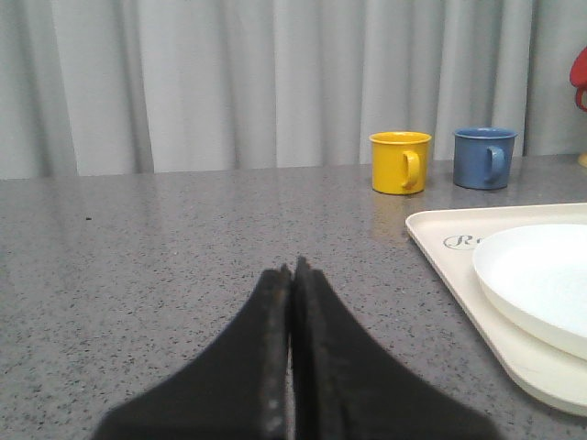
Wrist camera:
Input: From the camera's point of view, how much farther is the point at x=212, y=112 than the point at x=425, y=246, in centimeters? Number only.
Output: 31.1
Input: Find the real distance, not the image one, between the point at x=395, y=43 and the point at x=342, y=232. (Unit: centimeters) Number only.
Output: 36.3
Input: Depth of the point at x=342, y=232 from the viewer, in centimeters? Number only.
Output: 45.0
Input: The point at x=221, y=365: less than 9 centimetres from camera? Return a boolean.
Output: true
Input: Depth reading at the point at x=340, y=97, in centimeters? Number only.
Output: 70.1
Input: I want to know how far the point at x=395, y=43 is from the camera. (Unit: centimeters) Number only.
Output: 67.4
